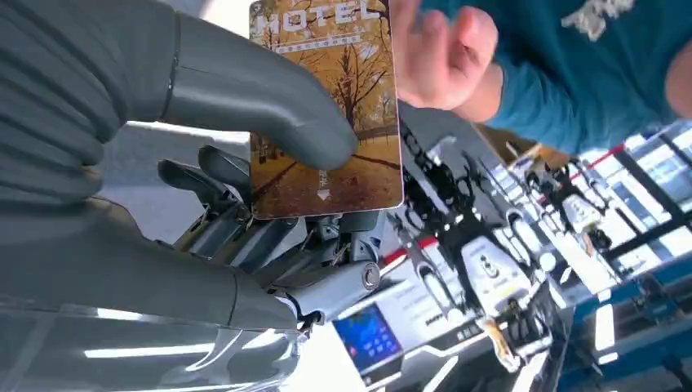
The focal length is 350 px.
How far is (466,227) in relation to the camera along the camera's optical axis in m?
1.983

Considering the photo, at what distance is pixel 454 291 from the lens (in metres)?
1.942

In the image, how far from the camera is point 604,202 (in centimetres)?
343.6

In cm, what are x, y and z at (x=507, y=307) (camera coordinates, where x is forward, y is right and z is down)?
(182.8, 83.5, 56.7)

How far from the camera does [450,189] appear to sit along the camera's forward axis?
2101 mm

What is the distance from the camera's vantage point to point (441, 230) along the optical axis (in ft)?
6.635

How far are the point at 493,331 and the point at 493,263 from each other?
0.372 m

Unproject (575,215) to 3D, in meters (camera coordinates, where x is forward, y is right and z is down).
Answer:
(3.443, 2.251, 0.163)

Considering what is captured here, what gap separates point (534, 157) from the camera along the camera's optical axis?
2.239 m

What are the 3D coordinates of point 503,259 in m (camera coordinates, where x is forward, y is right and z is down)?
(1.817, 0.812, 0.314)

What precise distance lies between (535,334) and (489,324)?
0.223 m

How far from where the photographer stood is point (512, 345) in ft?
5.945

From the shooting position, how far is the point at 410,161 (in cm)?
229.3

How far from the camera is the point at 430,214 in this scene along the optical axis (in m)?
2.078
